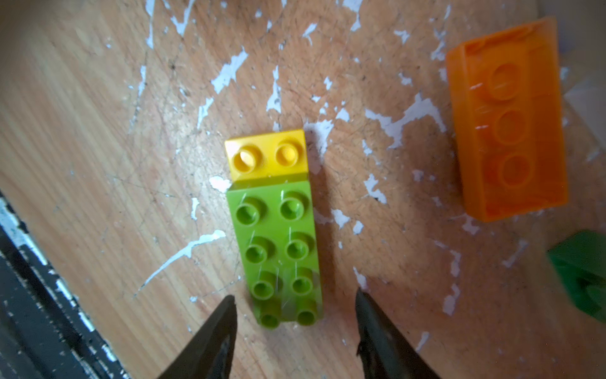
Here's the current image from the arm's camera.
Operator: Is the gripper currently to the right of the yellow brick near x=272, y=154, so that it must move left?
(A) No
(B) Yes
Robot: B
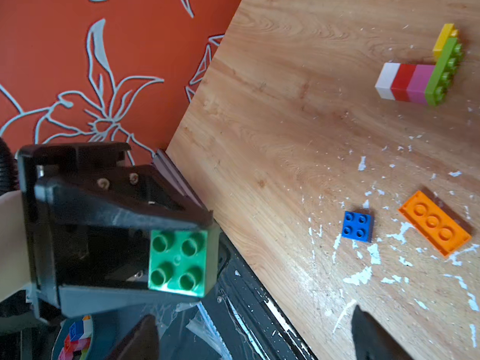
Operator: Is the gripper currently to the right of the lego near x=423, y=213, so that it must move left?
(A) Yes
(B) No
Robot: B
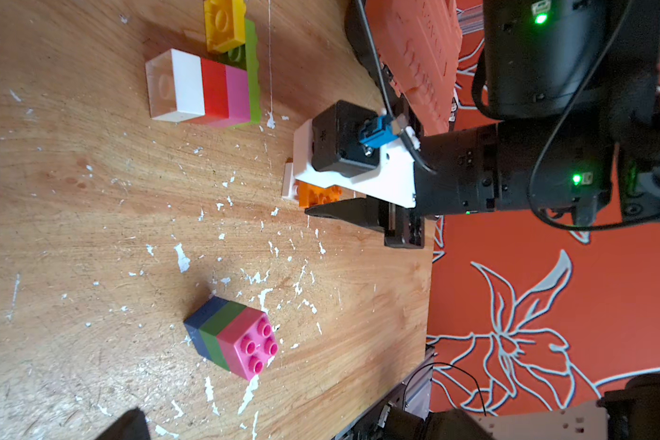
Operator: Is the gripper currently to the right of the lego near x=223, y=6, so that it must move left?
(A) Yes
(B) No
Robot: A
